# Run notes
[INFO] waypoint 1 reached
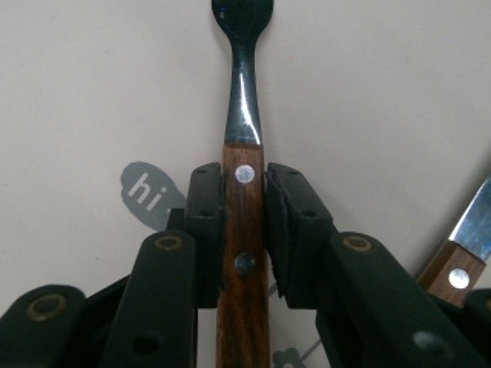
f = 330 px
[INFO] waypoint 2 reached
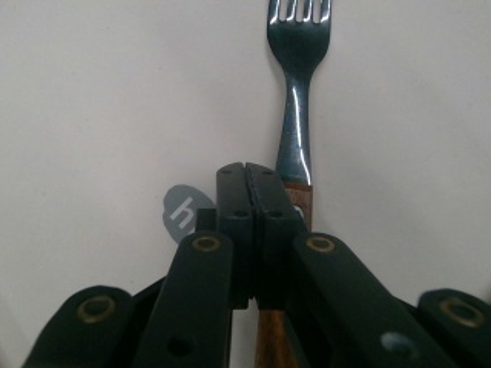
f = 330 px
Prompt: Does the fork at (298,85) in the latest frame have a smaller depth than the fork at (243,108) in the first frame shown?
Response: nope

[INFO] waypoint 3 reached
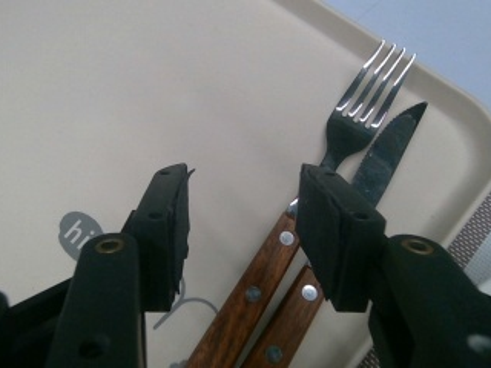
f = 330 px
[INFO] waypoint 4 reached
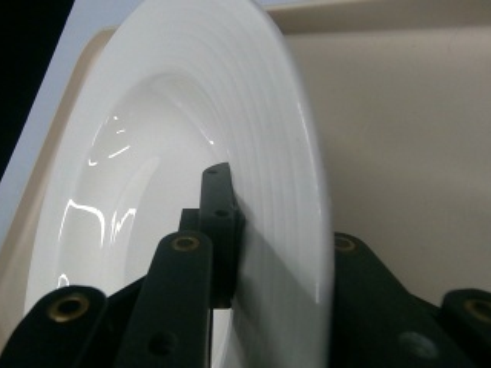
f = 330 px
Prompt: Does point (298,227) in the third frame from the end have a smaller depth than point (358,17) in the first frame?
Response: yep

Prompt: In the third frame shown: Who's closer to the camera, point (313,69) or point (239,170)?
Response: point (239,170)

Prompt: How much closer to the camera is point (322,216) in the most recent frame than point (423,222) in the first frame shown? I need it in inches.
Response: 2.1 inches

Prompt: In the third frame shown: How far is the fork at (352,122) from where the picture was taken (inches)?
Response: about 6.8 inches

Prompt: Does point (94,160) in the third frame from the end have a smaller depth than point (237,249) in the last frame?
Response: nope

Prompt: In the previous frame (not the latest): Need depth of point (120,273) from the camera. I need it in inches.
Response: about 2.4 inches

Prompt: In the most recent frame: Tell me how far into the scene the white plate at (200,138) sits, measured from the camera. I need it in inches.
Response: about 5.5 inches

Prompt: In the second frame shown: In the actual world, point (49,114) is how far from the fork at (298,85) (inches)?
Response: about 3.7 inches

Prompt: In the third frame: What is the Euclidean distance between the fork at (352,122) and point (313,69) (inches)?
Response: about 1.5 inches

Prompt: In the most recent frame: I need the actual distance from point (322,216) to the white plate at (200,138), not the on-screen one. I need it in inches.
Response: about 3.4 inches

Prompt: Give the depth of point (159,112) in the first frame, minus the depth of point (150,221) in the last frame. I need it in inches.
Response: -1.6 inches

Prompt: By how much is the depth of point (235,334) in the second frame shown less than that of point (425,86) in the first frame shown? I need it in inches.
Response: 1.2 inches

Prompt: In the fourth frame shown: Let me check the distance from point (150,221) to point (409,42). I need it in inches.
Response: about 5.2 inches

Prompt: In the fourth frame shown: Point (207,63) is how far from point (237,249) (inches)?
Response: about 2.4 inches

